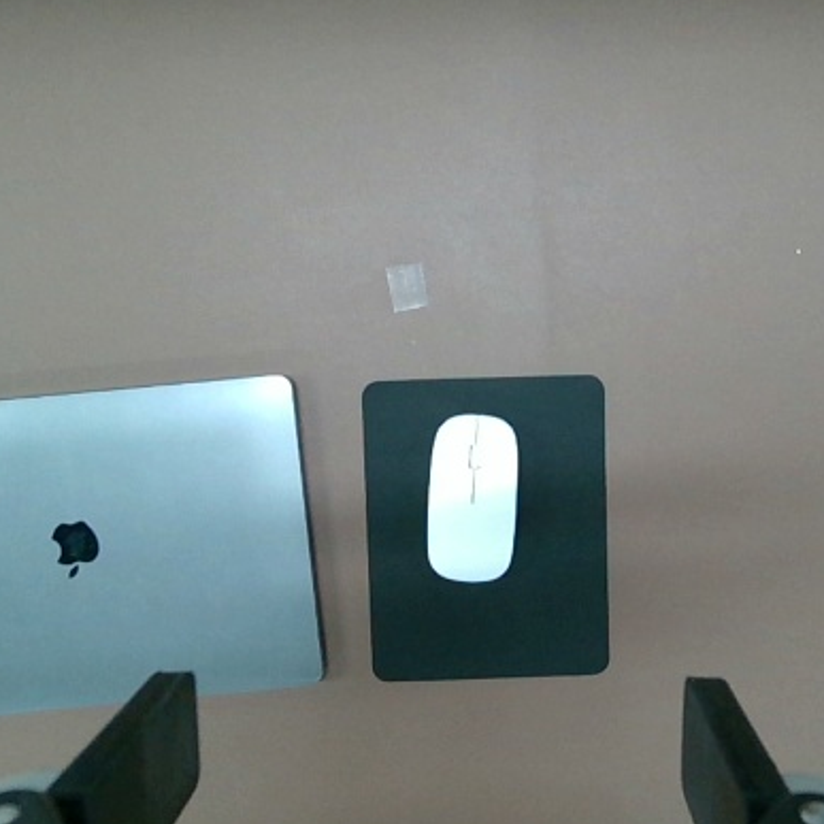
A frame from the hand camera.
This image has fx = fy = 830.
**Question:** If the hand keeps moving straight where it points, how far until the fingertips are level with the small pale scrap? In inches, please. A rough figure will do. Number only.
**Answer:** 16

**Question:** how much further forward from fingertips to the mouse
In inches, please. A rough figure will do. Number only.
**Answer:** 15

**Question:** how much sideways and how much vertical for the gripper to target the small pale scrap
In inches, please. A rough figure will do. Number only. Positive means left and down.
**Answer:** (2, -4)

